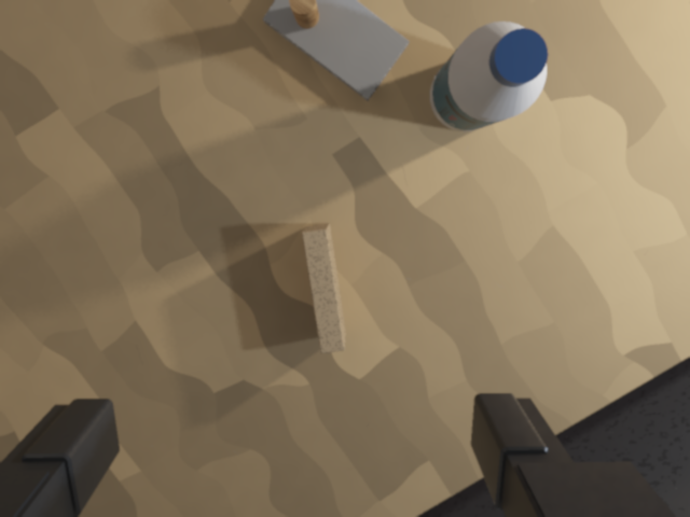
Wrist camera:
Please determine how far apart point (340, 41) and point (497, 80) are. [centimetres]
16.6
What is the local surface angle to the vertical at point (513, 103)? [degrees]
31
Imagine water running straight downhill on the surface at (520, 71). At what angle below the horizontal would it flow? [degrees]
0
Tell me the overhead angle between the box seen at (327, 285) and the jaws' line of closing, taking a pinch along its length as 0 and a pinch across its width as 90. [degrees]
82
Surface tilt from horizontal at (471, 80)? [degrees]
59
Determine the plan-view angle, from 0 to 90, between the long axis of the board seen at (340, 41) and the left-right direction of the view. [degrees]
36
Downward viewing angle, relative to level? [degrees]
80
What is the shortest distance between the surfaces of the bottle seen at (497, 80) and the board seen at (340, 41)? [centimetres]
3.4
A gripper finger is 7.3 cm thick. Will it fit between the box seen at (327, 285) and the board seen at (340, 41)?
yes
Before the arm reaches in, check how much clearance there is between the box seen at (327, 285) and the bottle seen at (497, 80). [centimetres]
13.0
